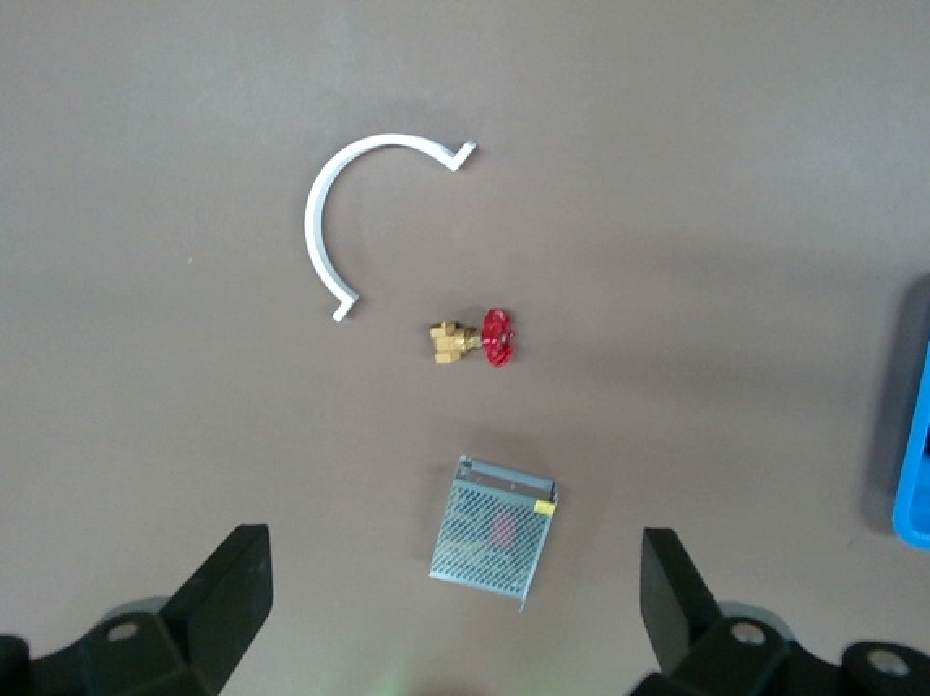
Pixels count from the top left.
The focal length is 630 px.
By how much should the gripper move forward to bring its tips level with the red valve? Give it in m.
Projected onto the approach axis, the distance from the fingertips to the red valve comes to 0.392 m.
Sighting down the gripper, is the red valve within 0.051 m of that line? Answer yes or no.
Yes
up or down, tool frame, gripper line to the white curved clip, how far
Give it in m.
Viewed through the wrist-mounted camera, the white curved clip is displaced vertically from the gripper's boresight by 0.188 m up.
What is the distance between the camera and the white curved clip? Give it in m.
In this image, the depth of the white curved clip is roughly 0.544 m.
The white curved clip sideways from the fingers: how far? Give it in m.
Seen from the wrist camera, the white curved clip is offset from the fingertips by 0.087 m left.
